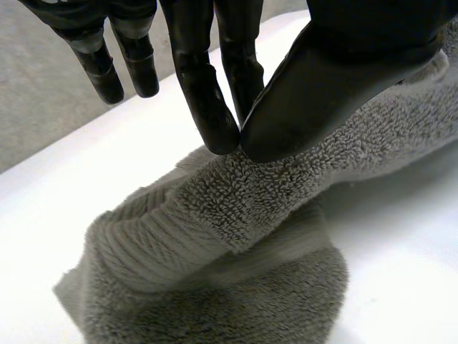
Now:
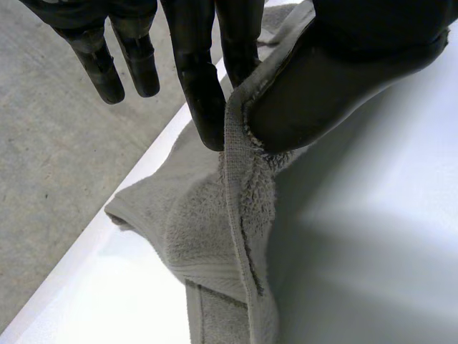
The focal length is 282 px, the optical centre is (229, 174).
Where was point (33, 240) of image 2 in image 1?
out of view
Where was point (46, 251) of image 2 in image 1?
out of view
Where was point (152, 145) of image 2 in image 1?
[117, 107]
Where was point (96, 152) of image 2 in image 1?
[59, 92]
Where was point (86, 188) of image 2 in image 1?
[36, 123]
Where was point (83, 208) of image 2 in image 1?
[26, 141]
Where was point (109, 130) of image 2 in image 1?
[80, 77]
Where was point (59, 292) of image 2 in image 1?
out of view
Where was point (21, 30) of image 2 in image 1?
out of view
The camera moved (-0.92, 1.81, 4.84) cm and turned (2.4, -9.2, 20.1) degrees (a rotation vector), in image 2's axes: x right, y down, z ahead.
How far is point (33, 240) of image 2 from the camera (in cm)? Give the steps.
Match in image 1: out of view, so can't triangulate
Depth ≈ 54.8 cm
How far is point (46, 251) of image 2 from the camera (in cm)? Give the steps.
Match in image 1: out of view, so can't triangulate
Depth ≈ 56.1 cm
